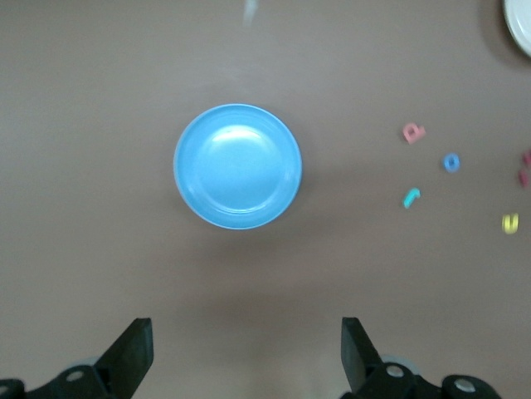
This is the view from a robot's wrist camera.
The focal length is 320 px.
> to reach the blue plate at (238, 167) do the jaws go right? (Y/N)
N
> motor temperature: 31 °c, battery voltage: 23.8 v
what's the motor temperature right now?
the motor temperature is 31 °c.
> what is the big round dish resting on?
a plain grey-brown surface
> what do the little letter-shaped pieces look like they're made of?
probably plastic
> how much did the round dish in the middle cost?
i can't tell its price from a photo.
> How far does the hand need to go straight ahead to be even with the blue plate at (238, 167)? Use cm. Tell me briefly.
The blue plate at (238, 167) is 36.9 centimetres ahead.
